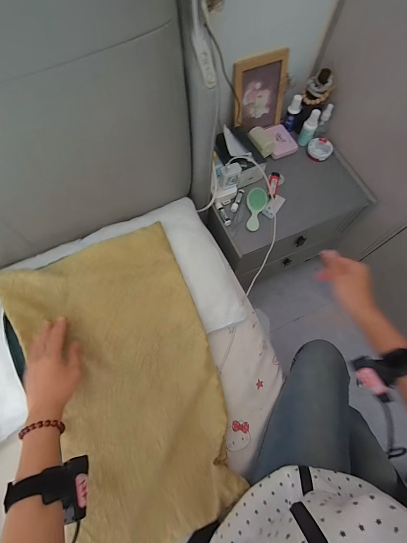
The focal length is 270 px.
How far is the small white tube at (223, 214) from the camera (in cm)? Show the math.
Edge pixels: (217, 202), (229, 225)
Physical size ≈ 7.1 cm
Size in pixels = √((229 - 217)² + (225 - 202)²) = 26 px
Depth = focal length × physical size / size in pixels = 270 × 7.1 / 26 = 73.7 cm
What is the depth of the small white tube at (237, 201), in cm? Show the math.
Edge pixels: (241, 189), (232, 212)
Physical size ≈ 7.0 cm
Size in pixels = √((241 - 232)² + (212 - 189)²) = 25 px
Depth = focal length × physical size / size in pixels = 270 × 7.0 / 25 = 75.6 cm
